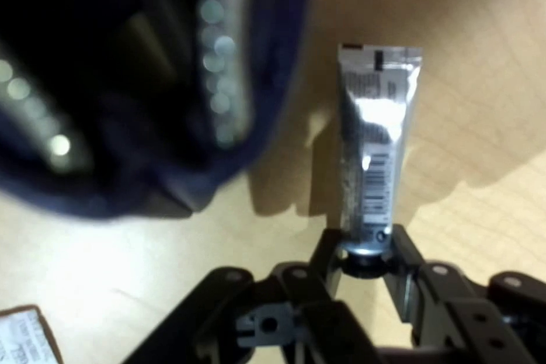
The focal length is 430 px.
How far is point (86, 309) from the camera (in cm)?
17.8
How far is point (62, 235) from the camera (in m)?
0.165
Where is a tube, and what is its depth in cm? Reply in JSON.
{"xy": [379, 69], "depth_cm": 13.1}
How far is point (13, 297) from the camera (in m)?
0.172
